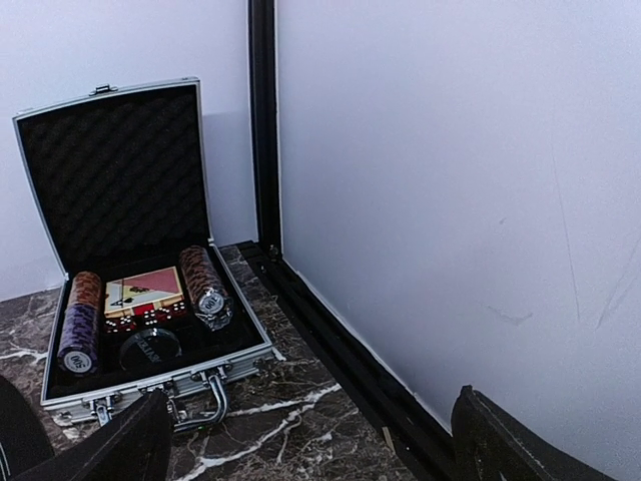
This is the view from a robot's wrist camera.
Between the spot at (247, 380) and the spot at (478, 346), the nearer to the camera turns out to be the spot at (478, 346).
Between the spot at (312, 343) and the spot at (350, 72), the nearer to the camera turns out to be the spot at (350, 72).
Seen from the camera, the spot at (46, 65) lies at a depth of 12 inches.
The spot at (117, 316) lies at roughly 12 inches from the camera.
